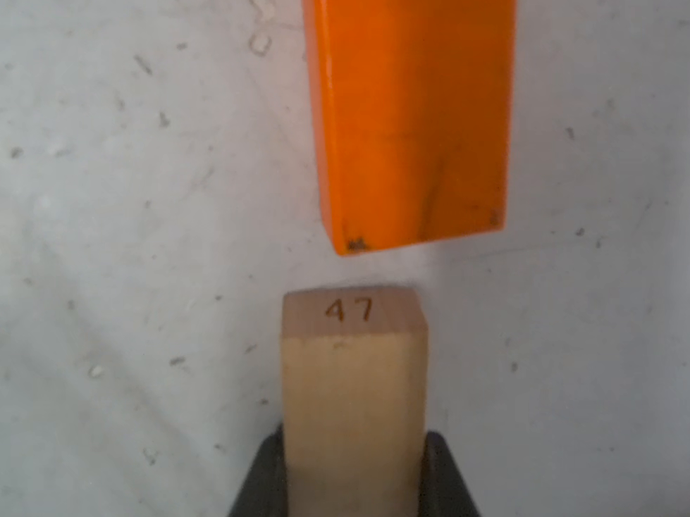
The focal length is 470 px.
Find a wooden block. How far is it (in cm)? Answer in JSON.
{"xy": [354, 334], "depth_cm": 7.6}
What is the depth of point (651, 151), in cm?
9.4
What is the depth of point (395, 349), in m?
0.08
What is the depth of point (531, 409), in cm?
10.9
